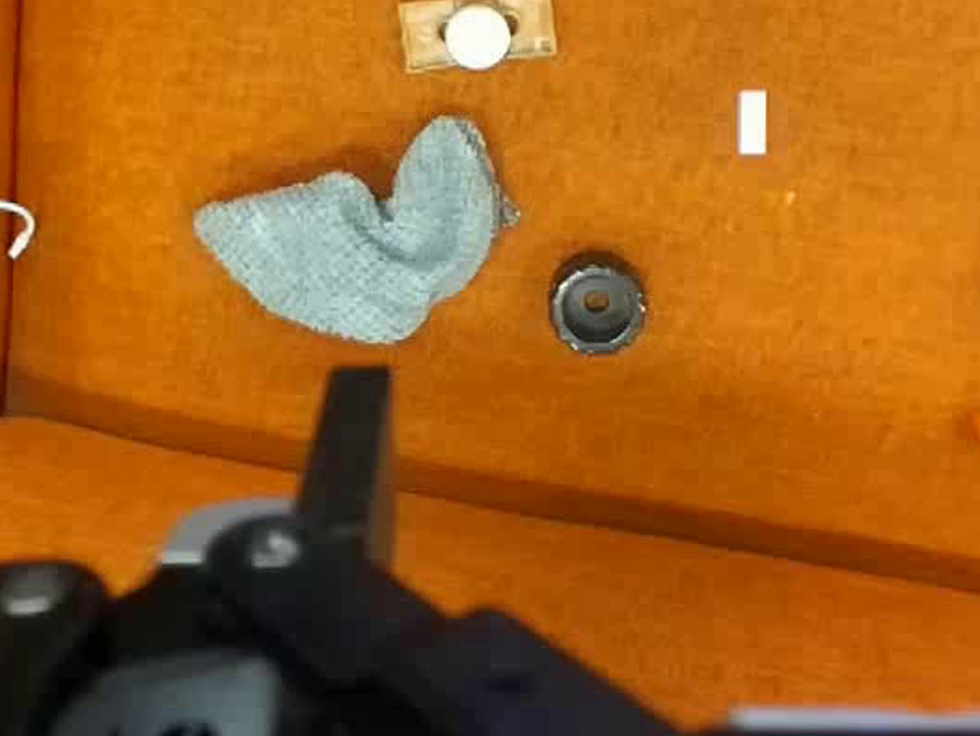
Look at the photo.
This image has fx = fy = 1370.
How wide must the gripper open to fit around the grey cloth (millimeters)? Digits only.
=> 108
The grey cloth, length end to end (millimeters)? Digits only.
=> 168
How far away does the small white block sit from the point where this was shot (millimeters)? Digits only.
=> 828
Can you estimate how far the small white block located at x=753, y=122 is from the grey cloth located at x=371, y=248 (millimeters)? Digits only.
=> 243
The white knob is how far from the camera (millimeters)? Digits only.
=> 816
